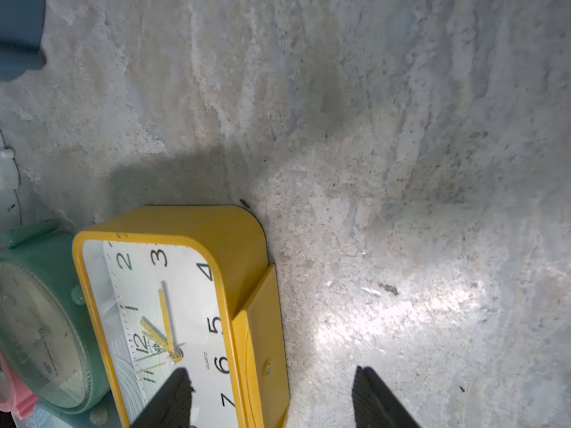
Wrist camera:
### does the yellow clock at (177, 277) fall within 100 mm of gripper tips
yes

